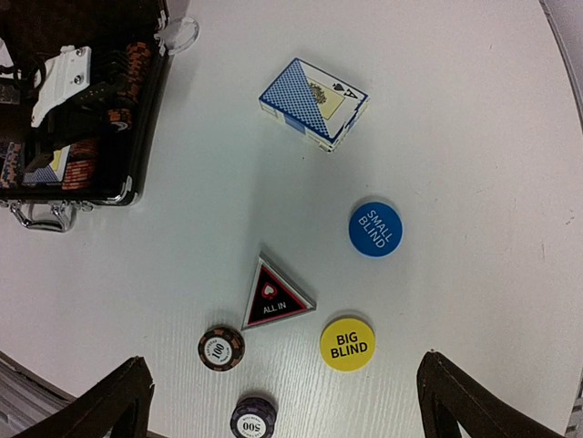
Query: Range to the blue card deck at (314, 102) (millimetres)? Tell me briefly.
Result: Somewhere near 290 mm.
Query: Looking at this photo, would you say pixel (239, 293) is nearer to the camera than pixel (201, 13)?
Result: yes
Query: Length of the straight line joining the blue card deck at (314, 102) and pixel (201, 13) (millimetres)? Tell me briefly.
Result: approx 239 mm
